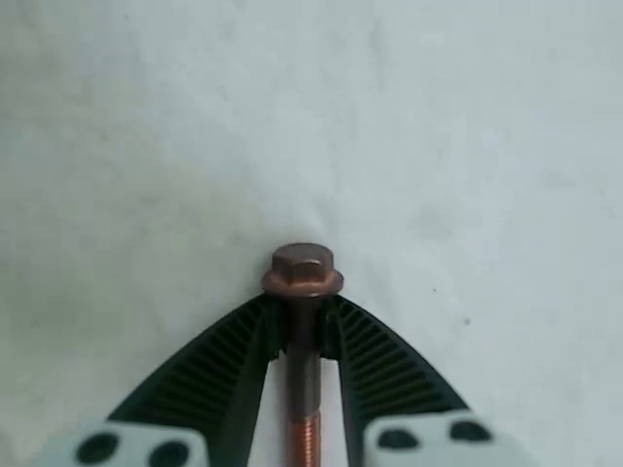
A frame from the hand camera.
Report the point-to-point distance between the held bolt at (x=303, y=269) and pixel (x=603, y=97). Tell me briefly. It comes to 9.9 cm.
Find the depth of pixel (x=157, y=36). Tell me briefly. Estimated at 11.1 cm.
I'm checking: the held bolt at (x=303, y=269) further than 15 cm from the camera? Nope.
How far apart are pixel (x=99, y=199) and pixel (x=465, y=444) in real space, point to point? Tell me briefly. My estimate is 10.7 cm.
Depth to pixel (x=99, y=199), please. Tell me briefly. Its depth is about 12.1 cm.
How far back from the lens is pixel (x=603, y=97)? Tell me briefly. It's roughly 12.6 cm from the lens.
Which one is farther, camera-wise: pixel (x=465, y=444) or pixel (x=384, y=31)? Tell me briefly. Pixel (x=384, y=31) is farther.
